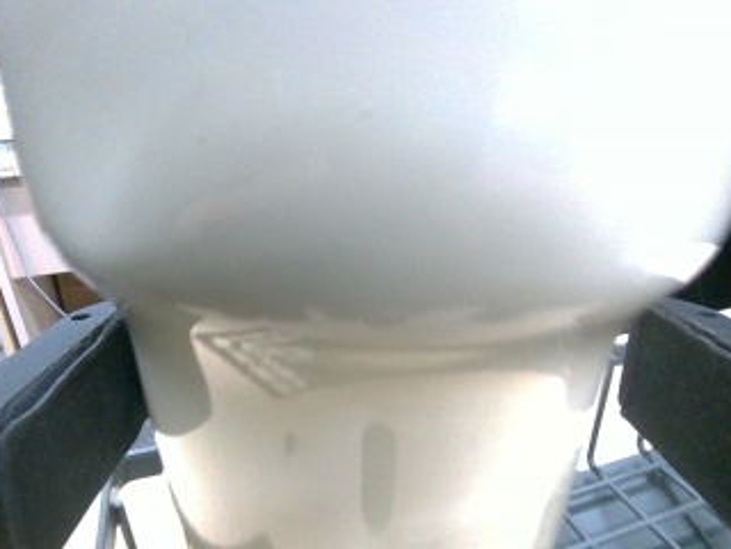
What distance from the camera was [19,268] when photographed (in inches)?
49.59

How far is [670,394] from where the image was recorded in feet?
0.273

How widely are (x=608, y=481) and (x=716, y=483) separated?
165 mm

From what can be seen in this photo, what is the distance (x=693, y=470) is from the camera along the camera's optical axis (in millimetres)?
79

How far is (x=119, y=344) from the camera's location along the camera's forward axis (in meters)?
0.082

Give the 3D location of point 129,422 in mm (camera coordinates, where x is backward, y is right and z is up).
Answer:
(-85, -42, -26)

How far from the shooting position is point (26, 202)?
1204 millimetres

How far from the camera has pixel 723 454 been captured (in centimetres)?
7.4

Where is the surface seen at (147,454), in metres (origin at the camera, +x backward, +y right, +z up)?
(-0.148, -0.067, -0.055)

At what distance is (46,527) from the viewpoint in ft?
0.208

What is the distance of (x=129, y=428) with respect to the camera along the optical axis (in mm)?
85

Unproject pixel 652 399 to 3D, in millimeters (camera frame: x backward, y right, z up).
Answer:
(-87, 49, -22)

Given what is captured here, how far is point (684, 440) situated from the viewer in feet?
0.265
